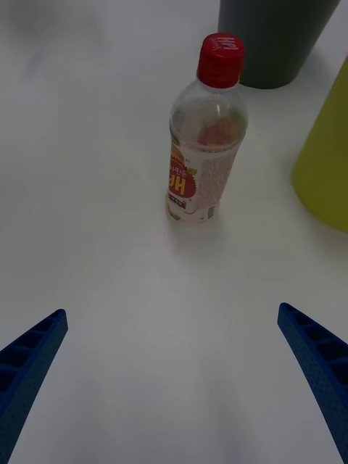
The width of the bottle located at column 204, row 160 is 64mm.
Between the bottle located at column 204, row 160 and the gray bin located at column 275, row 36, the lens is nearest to the bottle.
